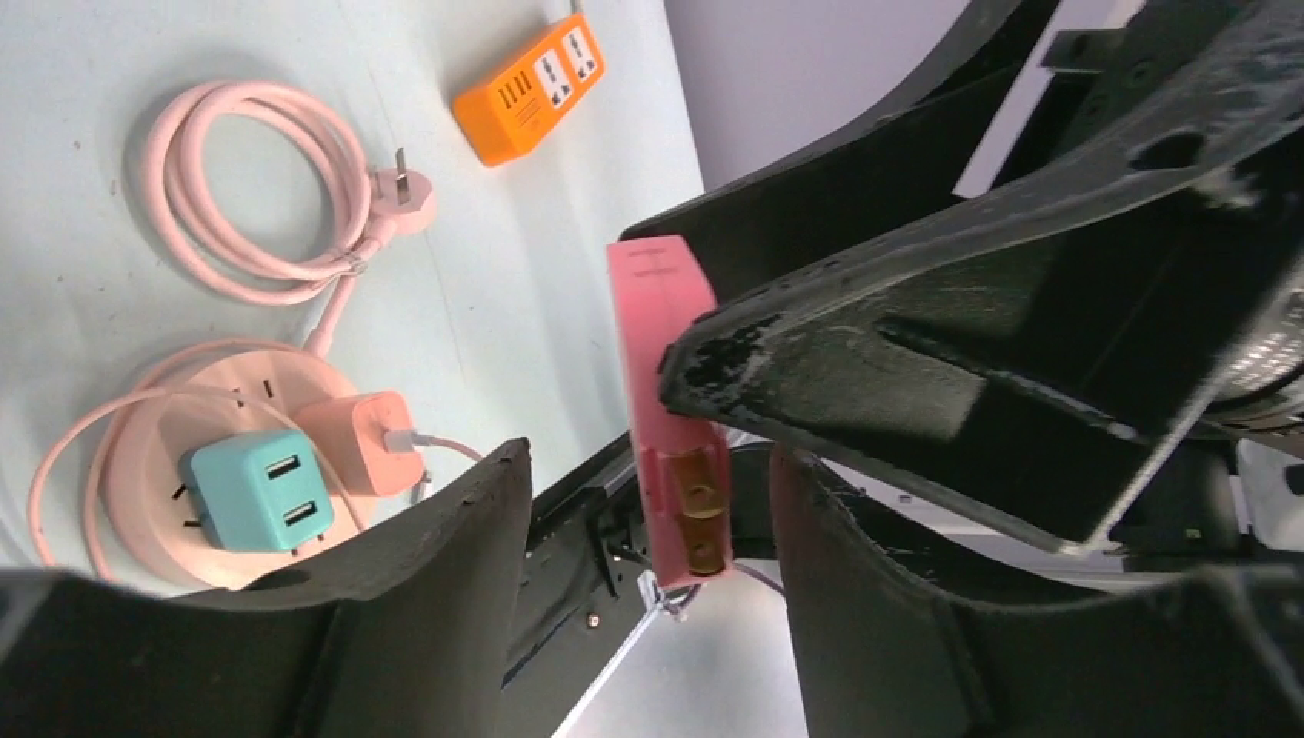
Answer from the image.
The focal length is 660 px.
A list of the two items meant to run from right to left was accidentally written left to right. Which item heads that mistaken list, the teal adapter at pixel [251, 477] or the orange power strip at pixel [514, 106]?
The teal adapter.
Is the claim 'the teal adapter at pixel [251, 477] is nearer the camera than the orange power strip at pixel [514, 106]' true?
Yes.
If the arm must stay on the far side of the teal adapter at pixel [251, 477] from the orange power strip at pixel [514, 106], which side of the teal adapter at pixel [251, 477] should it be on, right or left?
Left.
